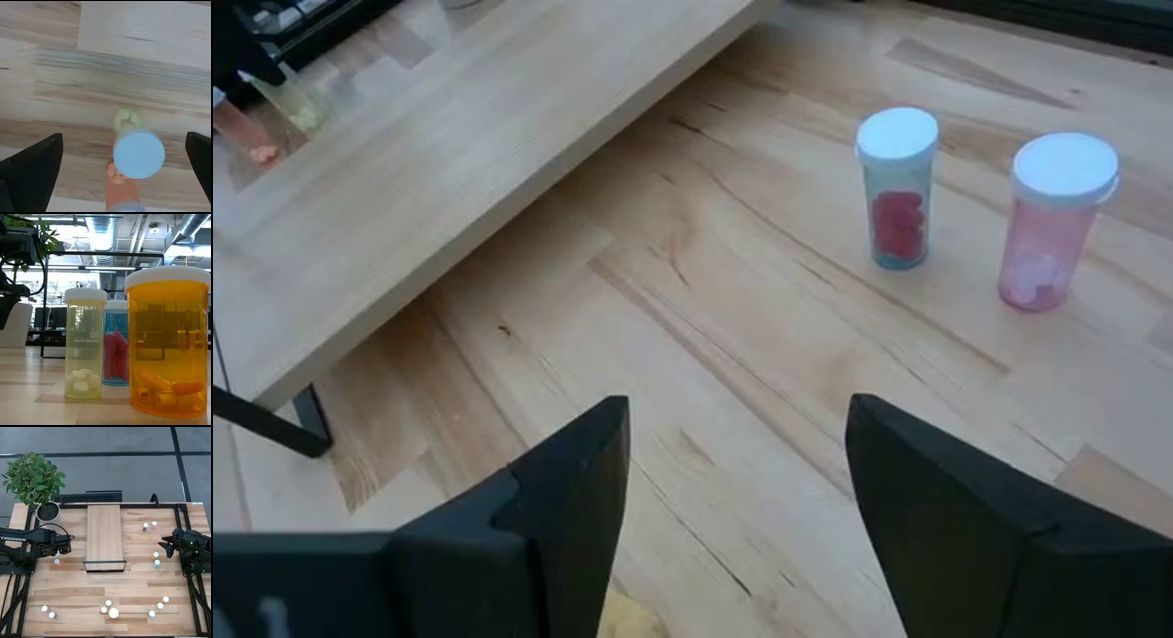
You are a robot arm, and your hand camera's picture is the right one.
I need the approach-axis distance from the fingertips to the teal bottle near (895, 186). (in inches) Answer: 4.4 in or so.
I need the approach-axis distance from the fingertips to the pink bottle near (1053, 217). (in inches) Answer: 3.1 in or so.
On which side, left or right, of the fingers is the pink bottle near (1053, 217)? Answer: Going by the photo, right.
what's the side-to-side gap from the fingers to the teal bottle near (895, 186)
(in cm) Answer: For the teal bottle near (895, 186): 6.2 cm right.
